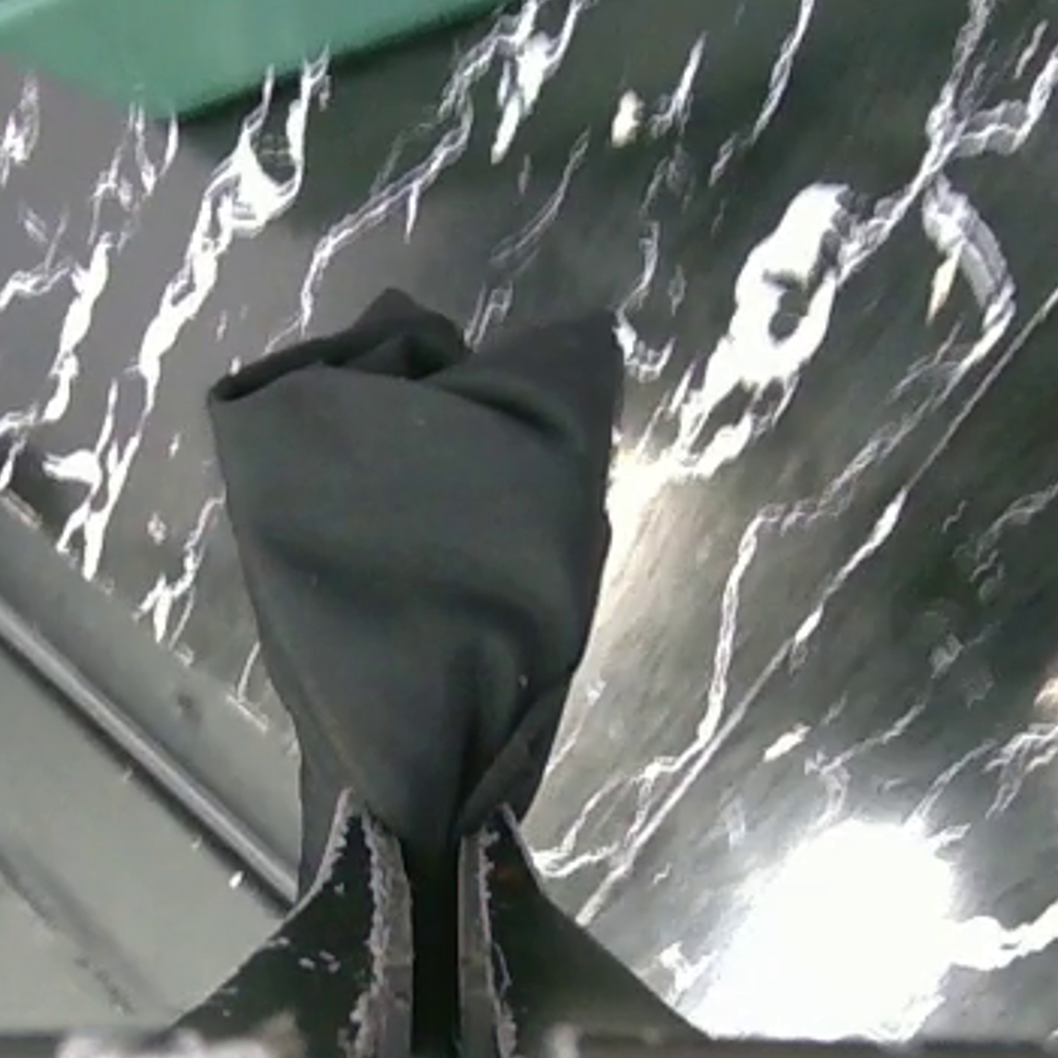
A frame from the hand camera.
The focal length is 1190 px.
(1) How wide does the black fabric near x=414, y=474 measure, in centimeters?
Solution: 3.8cm.
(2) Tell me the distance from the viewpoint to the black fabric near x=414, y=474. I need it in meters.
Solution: 0.125m.
